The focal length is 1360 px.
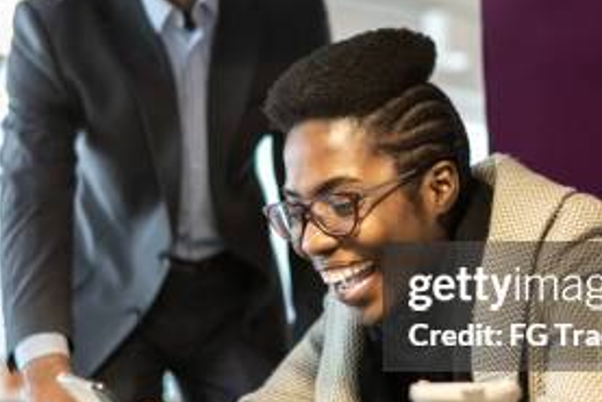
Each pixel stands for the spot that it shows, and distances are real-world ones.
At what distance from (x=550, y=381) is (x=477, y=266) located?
193mm

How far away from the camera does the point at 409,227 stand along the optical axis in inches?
56.5

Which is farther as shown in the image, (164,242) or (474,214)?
(164,242)

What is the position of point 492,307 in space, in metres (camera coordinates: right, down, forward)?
(0.19, 0.10, 1.34)

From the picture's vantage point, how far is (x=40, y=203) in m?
2.10

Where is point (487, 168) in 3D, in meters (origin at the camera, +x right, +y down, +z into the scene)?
(0.21, -0.04, 1.55)

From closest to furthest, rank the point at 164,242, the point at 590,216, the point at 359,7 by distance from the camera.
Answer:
the point at 590,216 < the point at 164,242 < the point at 359,7

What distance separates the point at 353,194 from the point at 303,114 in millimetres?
109

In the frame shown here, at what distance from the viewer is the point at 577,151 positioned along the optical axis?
2054 millimetres

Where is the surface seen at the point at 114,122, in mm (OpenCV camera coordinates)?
(-297, -124, 2160)

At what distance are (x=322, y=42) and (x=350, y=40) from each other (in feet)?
2.81

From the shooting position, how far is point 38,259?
2.05m

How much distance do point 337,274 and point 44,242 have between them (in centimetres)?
77

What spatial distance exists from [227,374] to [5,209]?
44 centimetres

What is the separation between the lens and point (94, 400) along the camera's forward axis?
1342 millimetres

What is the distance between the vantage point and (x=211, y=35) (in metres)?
2.25

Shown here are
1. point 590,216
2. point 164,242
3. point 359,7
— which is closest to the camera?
point 590,216

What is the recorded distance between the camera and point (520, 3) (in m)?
2.18

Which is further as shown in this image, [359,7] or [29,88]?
[359,7]

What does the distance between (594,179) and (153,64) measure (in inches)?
28.0

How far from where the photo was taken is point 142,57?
7.15 ft

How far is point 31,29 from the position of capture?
221cm

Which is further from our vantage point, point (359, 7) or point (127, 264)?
point (359, 7)
